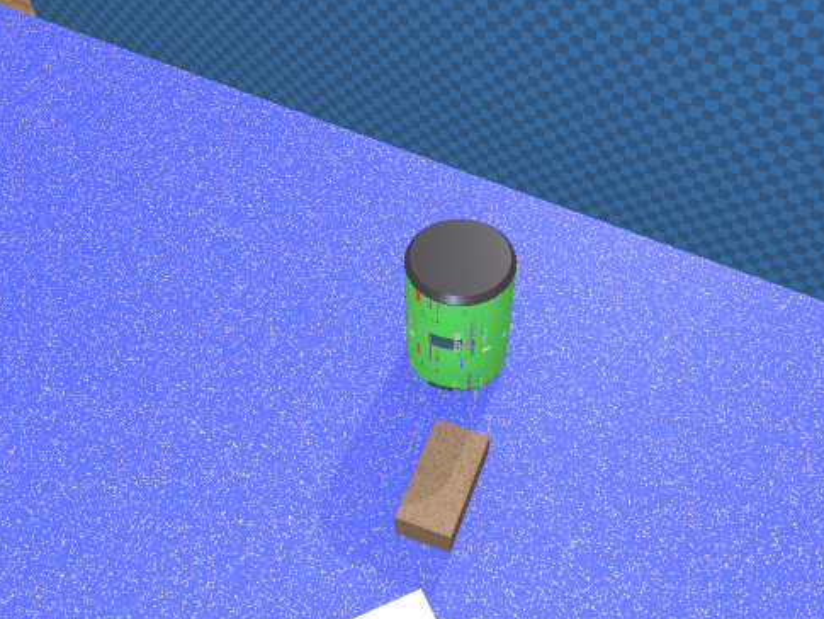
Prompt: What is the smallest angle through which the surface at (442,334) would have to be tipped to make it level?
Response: 90 degrees

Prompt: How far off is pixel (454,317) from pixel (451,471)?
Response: 10.2cm

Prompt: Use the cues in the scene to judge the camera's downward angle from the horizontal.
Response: 53 degrees

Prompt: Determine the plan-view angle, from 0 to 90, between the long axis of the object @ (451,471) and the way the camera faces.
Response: 22 degrees

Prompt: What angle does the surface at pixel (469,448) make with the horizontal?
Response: 0 degrees

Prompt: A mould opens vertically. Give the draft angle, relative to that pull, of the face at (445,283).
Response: 90 degrees

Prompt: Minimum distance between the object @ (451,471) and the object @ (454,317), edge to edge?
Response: 3.6cm

